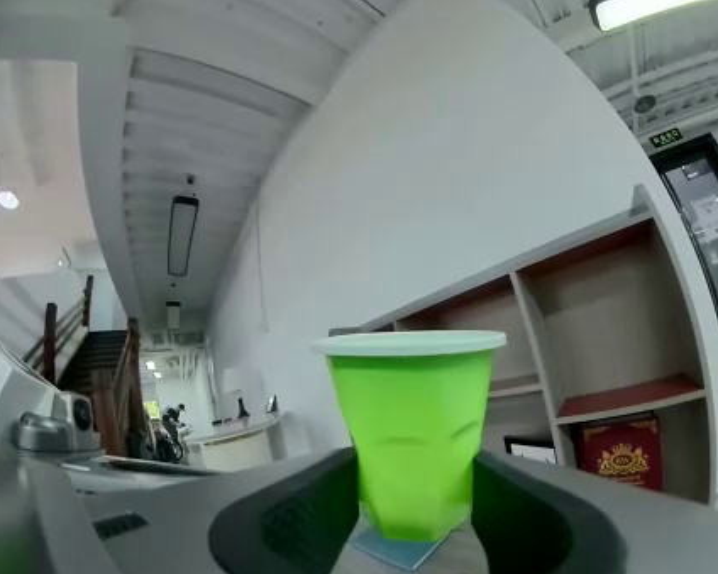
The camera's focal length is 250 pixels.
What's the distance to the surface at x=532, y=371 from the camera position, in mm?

447 mm

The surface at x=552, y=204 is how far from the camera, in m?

0.450 m

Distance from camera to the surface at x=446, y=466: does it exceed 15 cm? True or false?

false

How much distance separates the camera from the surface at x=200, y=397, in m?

3.742 m

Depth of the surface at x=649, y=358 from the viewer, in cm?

26.1 cm

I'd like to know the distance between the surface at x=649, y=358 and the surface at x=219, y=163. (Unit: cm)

264.8 cm

